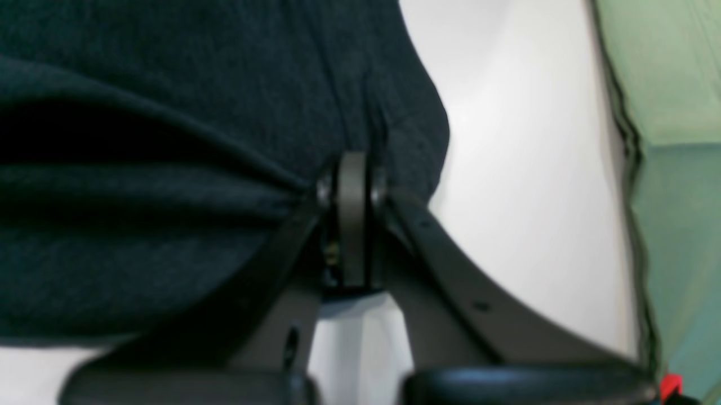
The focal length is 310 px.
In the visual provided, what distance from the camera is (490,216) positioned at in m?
0.139

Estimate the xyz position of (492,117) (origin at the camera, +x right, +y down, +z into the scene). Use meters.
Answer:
(0.062, -0.041, 0.147)

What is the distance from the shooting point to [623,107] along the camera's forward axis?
0.185 metres

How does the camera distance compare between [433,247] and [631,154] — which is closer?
[433,247]

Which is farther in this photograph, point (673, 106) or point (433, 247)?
point (673, 106)

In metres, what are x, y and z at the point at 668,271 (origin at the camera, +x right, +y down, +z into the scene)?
(0.180, 0.040, 0.179)

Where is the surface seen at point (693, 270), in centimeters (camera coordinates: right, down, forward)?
(20.6, 4.2, 18.9)

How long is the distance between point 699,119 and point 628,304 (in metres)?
0.150

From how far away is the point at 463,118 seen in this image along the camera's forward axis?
141 mm

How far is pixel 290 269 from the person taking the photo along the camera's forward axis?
67 millimetres

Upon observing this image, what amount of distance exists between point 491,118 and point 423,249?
0.102 m

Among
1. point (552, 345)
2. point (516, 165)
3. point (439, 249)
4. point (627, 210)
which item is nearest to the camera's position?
point (552, 345)

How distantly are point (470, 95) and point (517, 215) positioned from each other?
0.198ft

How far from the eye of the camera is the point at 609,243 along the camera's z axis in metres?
0.168

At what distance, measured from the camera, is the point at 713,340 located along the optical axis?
0.193 m

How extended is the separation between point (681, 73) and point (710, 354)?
0.187 m

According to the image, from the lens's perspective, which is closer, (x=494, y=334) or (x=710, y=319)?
(x=494, y=334)

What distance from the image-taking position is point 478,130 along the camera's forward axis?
0.143 m

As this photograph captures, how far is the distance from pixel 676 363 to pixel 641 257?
2.57 inches

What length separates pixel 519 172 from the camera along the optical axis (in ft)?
0.487

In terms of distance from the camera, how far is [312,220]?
0.279ft

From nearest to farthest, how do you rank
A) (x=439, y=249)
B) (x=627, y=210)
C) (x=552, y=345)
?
(x=552, y=345) < (x=439, y=249) < (x=627, y=210)
